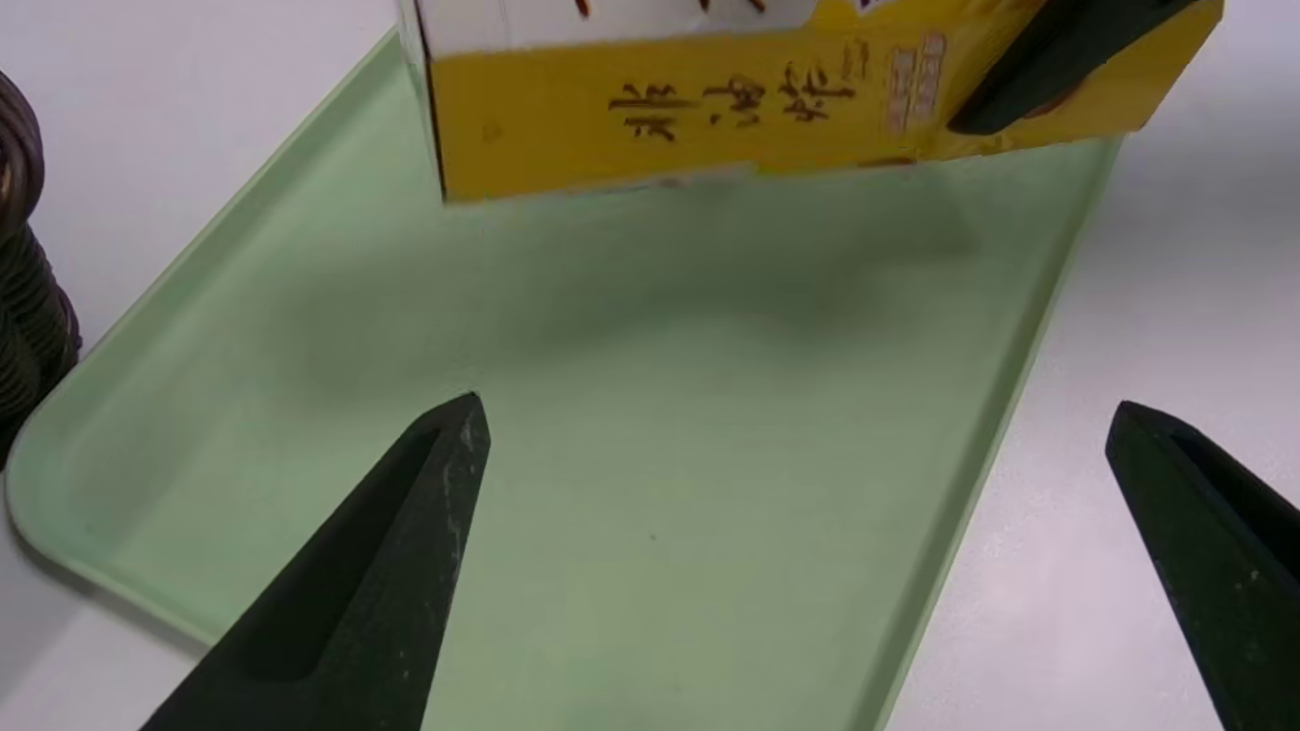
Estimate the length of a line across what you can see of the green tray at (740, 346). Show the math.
Actual size ≈ 27.1 cm
Edges: (198, 238), (954, 545)
Size in the image = √((954 − 198)² + (545 − 238)²) = 816 px
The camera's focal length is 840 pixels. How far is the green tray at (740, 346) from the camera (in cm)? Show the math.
Distance from the camera = focal length × actual size / size in the image = 840 × 27.1 / 816 = 27.9 cm
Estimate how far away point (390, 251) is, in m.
0.293
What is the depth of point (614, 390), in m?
0.282
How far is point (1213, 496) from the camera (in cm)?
9.5
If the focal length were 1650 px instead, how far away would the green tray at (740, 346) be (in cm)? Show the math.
Distance from the camera = focal length × actual size / size in the image = 1650 × 27.1 / 816 = 54.8 cm
